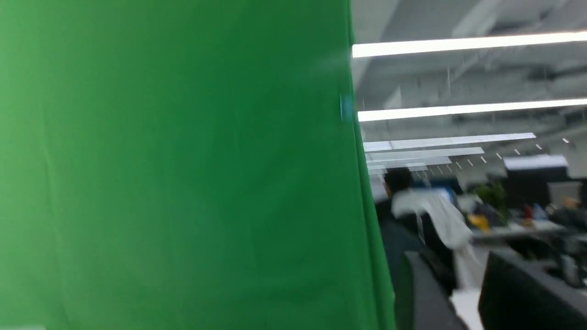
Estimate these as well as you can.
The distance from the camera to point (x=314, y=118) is 638 mm.
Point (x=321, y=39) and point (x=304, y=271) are 361 mm apart.
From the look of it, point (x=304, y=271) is 662 mm from the camera.
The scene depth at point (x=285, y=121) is 641 mm.
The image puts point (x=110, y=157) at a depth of 666 mm.
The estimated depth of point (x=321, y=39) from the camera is 626 mm.
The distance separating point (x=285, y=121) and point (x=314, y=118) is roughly 44 mm.
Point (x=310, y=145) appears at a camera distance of 643 mm.
